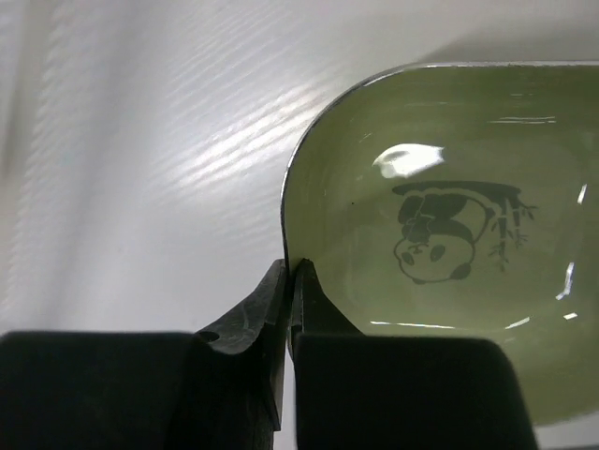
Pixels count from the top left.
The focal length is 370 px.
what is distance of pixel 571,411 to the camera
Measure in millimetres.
169 millimetres.
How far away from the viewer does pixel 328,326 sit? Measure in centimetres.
8.1 centimetres.
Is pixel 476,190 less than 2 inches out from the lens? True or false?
False.
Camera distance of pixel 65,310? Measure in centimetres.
26.1 centimetres.
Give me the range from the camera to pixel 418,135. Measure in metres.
0.151 metres.
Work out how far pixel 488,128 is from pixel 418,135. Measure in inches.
1.0 inches.
